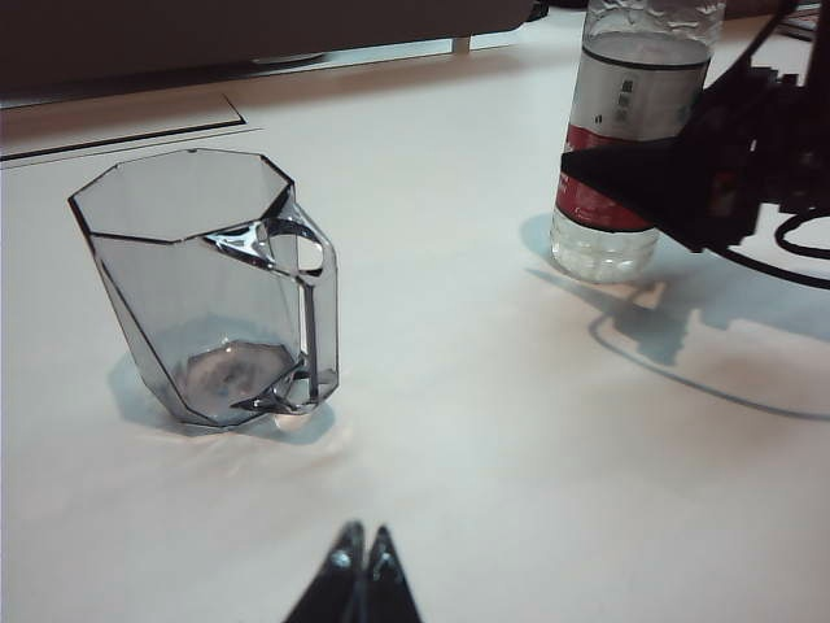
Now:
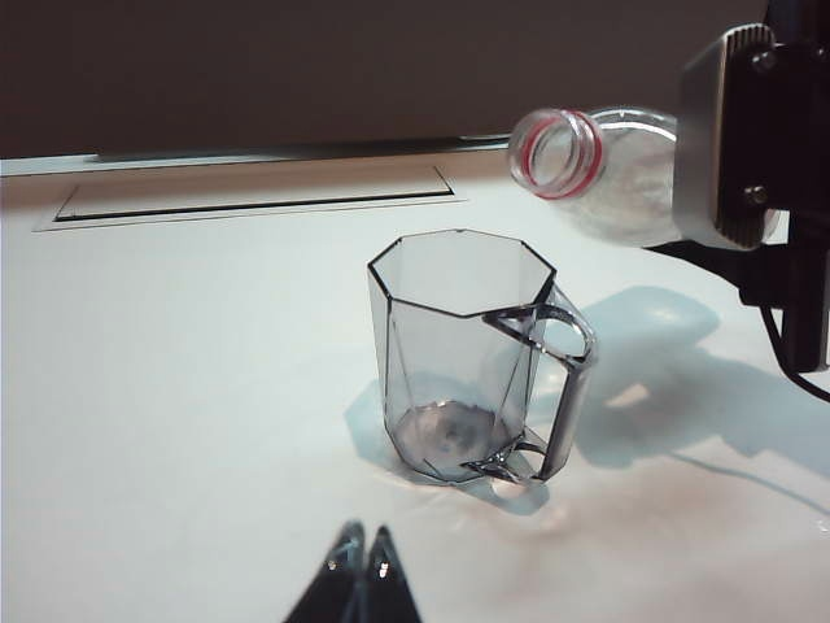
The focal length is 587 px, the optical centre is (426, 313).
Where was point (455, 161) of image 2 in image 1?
[249, 88]
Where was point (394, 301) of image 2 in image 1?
[95, 237]
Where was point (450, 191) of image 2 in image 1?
[242, 120]
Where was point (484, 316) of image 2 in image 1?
[201, 239]
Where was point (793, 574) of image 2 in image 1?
[561, 447]
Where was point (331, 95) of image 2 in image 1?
[84, 21]
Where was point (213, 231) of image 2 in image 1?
out of view
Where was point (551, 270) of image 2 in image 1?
[289, 182]
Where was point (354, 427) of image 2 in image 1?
[119, 389]
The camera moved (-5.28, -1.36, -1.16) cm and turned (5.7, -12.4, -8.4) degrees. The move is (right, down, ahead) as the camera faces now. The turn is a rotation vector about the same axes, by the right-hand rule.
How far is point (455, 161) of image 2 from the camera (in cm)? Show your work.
Match in image 1: (249, 88)
Lens distortion: small
Corrected for the turn = (249, 88) rotated by (-5.7, 12.4, 8.4) degrees = (412, 146)
Shift in x = 412 - 455 = -43 px
Pixels from centre = 412 - 426 = -14 px
Depth = (focal length * move right - pixels from centre * move ahead) / shift = (587 * (-5.28) - (-14) * (-1.16)) / (-43) = (-3099.36 - 16.24) / (-43) = -3115.6 / (-43) = 72.5 cm
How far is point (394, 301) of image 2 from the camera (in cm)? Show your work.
Match in image 1: (95, 237)
Lens distortion: small
Corrected for the turn = (95, 237) rotated by (-5.7, 12.4, 8.4) degrees = (257, 266)
Shift in x = 257 - 394 = -137 px
Pixels from centre = 257 - 426 = -169 px
Depth = (focal length * move right - pixels from centre * move ahead) / shift = (587 * (-5.28) - (-169) * (-1.16)) / (-137) = (-3099.36 - 196.04) / (-137) = -3295.4 / (-137) = 24.1 cm
